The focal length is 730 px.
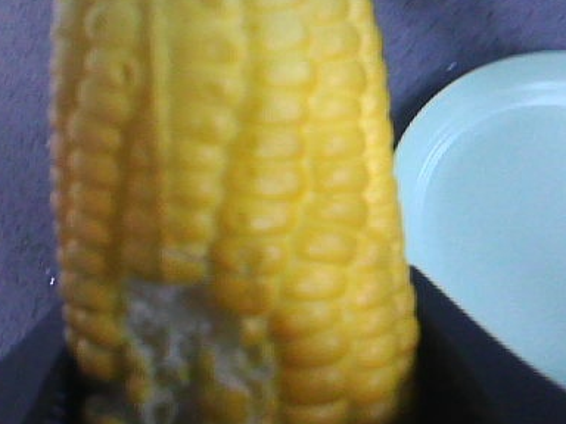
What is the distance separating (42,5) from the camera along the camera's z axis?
0.494m

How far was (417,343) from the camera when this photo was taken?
9.7 cm

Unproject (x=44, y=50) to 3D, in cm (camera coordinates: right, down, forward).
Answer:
(-16.3, -11.0, 48.5)

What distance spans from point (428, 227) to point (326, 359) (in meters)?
0.339

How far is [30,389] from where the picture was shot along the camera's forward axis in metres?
0.082

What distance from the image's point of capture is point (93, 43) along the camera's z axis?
8.1 cm

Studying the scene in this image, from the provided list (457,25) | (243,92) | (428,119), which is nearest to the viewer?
(243,92)

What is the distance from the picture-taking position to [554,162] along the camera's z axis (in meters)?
0.425

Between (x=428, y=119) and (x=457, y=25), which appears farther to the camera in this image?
(x=457, y=25)

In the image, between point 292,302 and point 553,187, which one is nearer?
point 292,302

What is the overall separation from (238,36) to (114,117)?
0.017m

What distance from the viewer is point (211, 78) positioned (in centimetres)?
7.7

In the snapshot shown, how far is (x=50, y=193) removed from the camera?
45.3 centimetres

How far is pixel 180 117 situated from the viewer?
0.256 ft

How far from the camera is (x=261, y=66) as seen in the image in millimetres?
78

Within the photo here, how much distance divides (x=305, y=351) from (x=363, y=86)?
0.031 metres

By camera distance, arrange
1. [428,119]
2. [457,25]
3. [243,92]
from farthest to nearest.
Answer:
1. [457,25]
2. [428,119]
3. [243,92]

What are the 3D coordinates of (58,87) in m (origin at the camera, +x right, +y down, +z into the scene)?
(-0.029, -0.016, 0.092)

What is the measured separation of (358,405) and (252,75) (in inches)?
1.59

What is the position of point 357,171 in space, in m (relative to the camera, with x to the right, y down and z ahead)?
(0.009, -0.005, 0.086)

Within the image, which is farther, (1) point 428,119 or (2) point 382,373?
(1) point 428,119

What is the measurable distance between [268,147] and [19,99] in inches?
17.16
